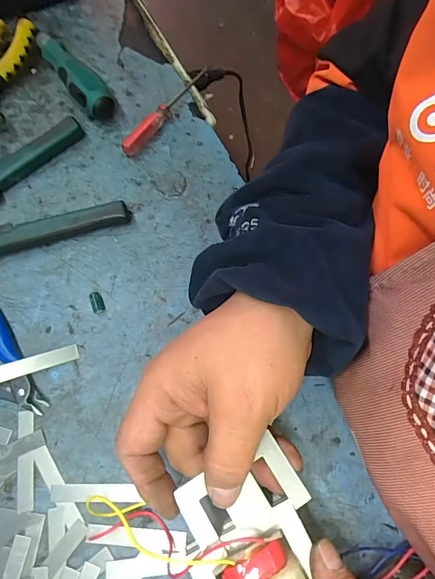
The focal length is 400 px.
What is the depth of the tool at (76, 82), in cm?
36.6
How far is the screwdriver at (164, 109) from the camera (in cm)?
36.0
